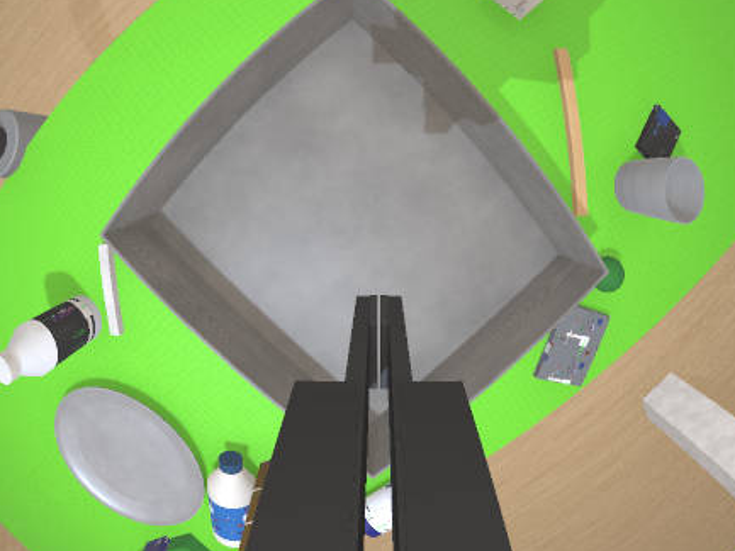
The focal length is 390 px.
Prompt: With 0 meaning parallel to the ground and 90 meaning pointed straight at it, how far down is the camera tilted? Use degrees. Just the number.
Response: 77

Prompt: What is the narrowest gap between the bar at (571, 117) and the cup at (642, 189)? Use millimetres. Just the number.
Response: 48

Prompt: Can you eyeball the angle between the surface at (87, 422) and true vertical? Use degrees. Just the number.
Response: 89

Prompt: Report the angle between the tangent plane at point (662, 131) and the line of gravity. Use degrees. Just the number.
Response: 90

